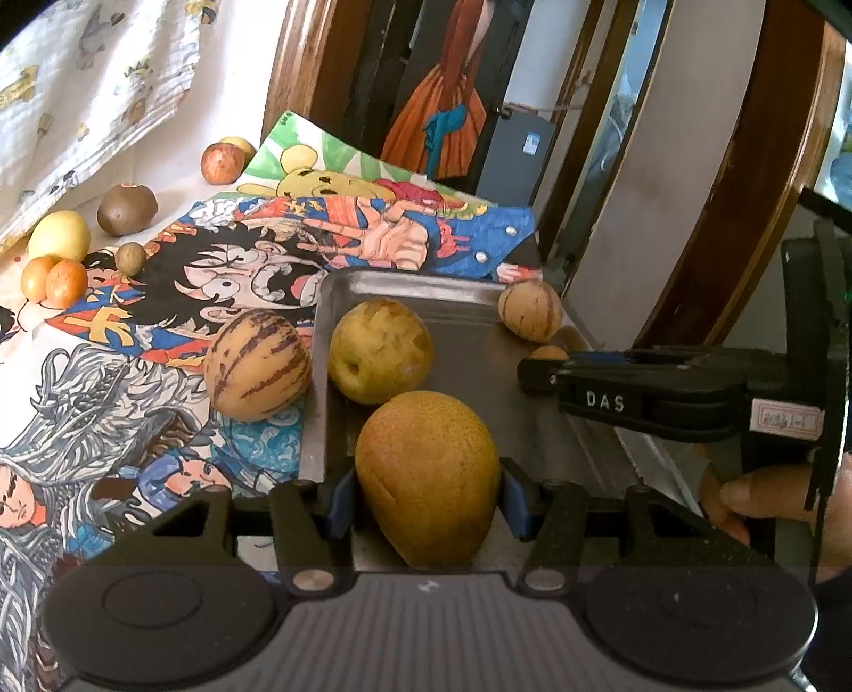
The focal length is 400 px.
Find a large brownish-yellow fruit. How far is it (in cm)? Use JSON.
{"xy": [427, 464], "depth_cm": 12.2}
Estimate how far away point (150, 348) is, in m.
0.18
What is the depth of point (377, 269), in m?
0.30
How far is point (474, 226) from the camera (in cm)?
37.0
